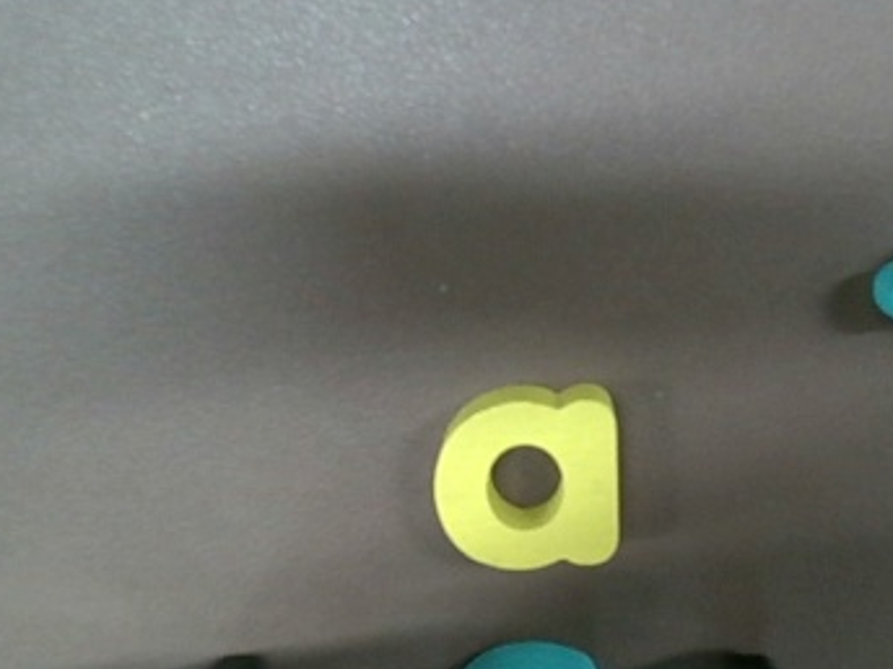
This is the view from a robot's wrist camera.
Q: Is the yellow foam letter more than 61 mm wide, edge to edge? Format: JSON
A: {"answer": false}
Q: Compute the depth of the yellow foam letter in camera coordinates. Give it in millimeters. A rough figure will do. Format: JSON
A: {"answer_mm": 139}
